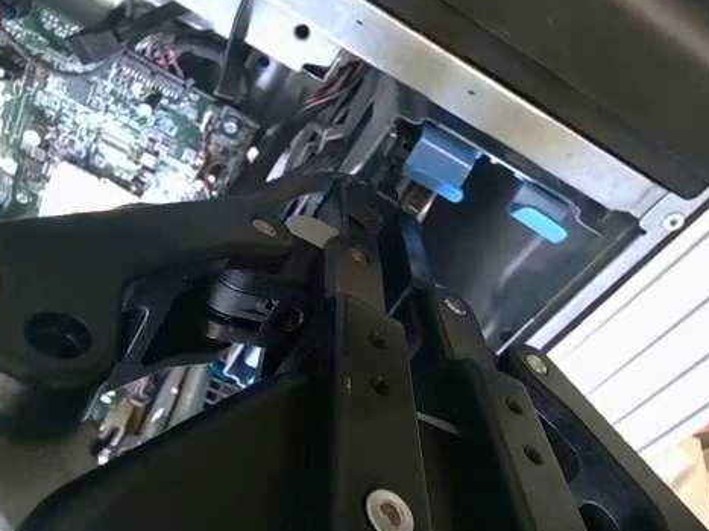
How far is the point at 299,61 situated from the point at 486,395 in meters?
0.14

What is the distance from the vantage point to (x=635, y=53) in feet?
0.40

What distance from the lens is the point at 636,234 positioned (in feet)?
0.50

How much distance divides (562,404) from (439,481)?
0.04 m

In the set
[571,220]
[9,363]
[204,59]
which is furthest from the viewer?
[204,59]

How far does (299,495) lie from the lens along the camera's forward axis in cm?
7.1

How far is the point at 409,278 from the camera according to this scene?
132mm

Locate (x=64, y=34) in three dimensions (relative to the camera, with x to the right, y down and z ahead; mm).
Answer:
(-134, -107, 272)

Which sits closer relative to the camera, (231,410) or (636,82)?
(231,410)

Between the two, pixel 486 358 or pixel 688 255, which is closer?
pixel 486 358

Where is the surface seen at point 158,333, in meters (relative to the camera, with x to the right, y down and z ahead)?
(-0.032, 0.011, 0.098)

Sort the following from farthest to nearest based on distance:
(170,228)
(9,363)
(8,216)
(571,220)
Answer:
1. (8,216)
2. (571,220)
3. (170,228)
4. (9,363)

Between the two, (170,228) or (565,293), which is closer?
(170,228)

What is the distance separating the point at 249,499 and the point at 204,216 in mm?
52

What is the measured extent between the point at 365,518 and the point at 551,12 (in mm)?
102

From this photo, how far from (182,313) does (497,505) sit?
0.06m

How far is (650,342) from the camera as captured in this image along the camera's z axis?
399 millimetres

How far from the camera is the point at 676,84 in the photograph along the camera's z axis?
0.13 metres

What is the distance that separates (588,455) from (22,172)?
314 millimetres

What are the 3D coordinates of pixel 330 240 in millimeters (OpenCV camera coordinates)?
(-5, -5, 121)

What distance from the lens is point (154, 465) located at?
6.5 cm

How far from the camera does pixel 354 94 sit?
20.0 centimetres

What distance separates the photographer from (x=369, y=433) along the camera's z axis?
0.07 m
